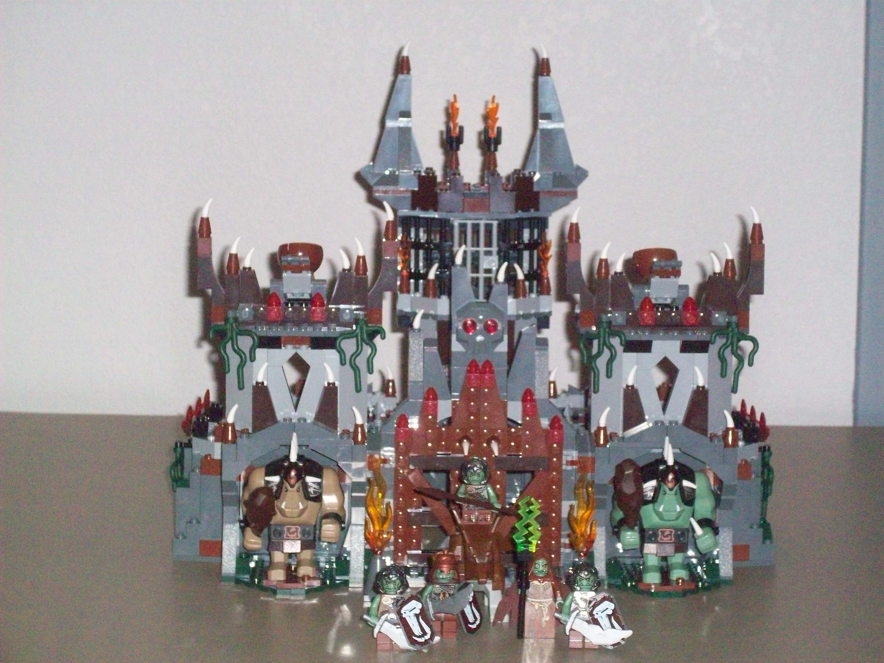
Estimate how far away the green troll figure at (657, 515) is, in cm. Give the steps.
Edges: (664, 439), (664, 590)
Actual span ≈ 8.5 cm
Span in the image = 590 − 439 = 151 px
Focal length ≈ 2830 px
Depth = focal length × actual span ÷ span in the image = 2830 × 8.5 ÷ 151 = 159.3 cm
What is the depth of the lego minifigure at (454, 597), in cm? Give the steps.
Edges: (439, 551), (474, 632)
Actual span ≈ 4.6 cm
Span in the image = √((474 − 439)² + (632 − 551)²) = 88 px
Depth = focal length × actual span ÷ span in the image = 2830 × 4.6 ÷ 88 = 147.9 cm
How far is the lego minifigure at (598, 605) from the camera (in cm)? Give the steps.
Edges: (572, 567), (620, 645)
Actual span ≈ 4.8 cm
Span in the image = √((620 − 572)² + (645 − 567)²) = 92 px
Depth = focal length × actual span ÷ span in the image = 2830 × 4.8 ÷ 92 = 147.7 cm
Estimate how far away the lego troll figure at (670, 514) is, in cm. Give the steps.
Edges: (668, 436), (668, 592)
Actual span ≈ 8.8 cm
Span in the image = 592 − 436 = 156 px
Depth = focal length × actual span ÷ span in the image = 2830 × 8.8 ÷ 156 = 159.6 cm
